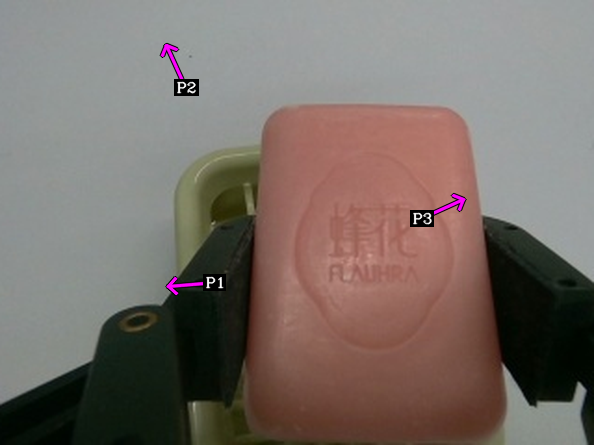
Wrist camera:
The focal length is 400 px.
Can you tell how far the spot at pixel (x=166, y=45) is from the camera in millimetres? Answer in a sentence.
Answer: The spot at pixel (x=166, y=45) lies at roughly 220 mm from the camera.
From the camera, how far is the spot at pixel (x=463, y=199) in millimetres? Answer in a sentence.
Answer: From where the picture was taken, the spot at pixel (x=463, y=199) is about 78 mm away.
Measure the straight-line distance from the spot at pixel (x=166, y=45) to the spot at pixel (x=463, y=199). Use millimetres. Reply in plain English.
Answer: Straight-line distance, the spot at pixel (x=166, y=45) to the spot at pixel (x=463, y=199): 197 mm.
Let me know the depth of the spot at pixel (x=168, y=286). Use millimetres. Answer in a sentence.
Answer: Looking through the camera, the spot at pixel (x=168, y=286) is about 158 mm away.
